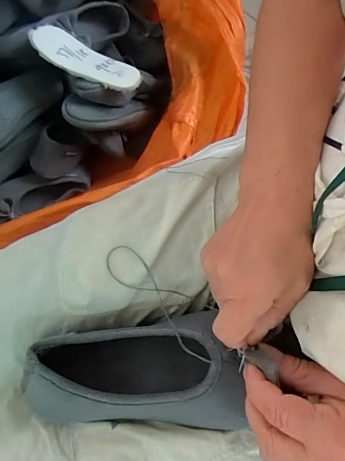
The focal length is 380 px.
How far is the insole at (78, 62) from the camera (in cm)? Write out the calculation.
Edge pixels: (28, 31), (136, 88)
Real span ≈ 21.6 cm
Apparent span = √((136 - 28)² + (88 - 31)²) = 122 px
Distance from the camera = focal length · real span / apparent span = 380 · 21.6 / 122 = 67.3 cm
